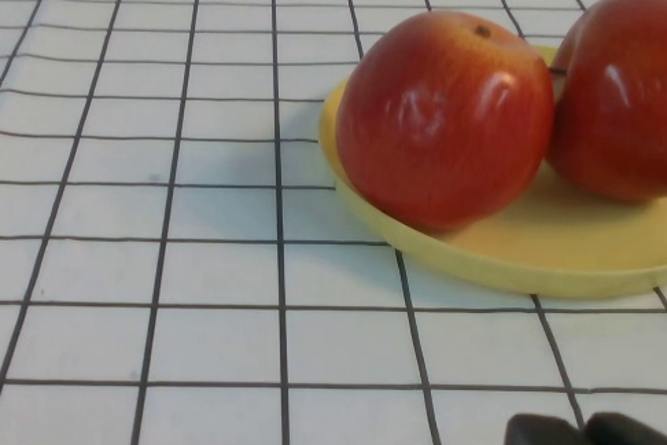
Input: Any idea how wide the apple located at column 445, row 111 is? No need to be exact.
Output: 8 centimeters
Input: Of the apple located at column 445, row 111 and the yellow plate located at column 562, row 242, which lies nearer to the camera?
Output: The apple
